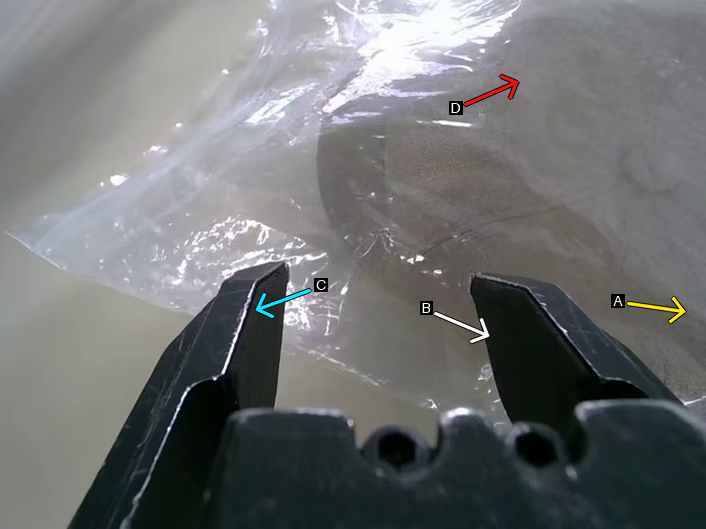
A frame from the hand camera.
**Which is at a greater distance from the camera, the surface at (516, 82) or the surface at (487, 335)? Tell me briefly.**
Farther: the surface at (516, 82)

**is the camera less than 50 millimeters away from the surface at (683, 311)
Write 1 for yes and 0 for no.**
0

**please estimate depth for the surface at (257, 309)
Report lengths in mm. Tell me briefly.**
It's roughly 76 millimeters from the lens.

